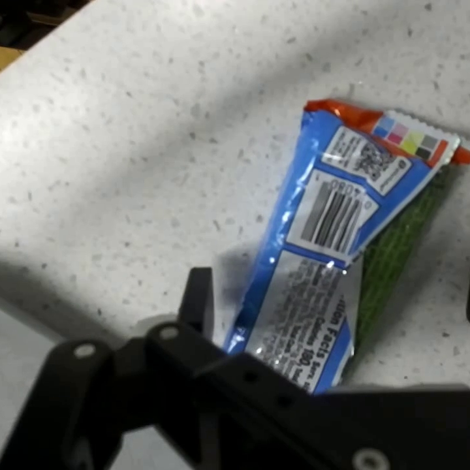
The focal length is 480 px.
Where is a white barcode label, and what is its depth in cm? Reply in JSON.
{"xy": [339, 206], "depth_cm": 13.9}
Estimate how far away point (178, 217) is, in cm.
16.3
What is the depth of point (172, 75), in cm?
15.0
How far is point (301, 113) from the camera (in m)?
0.150
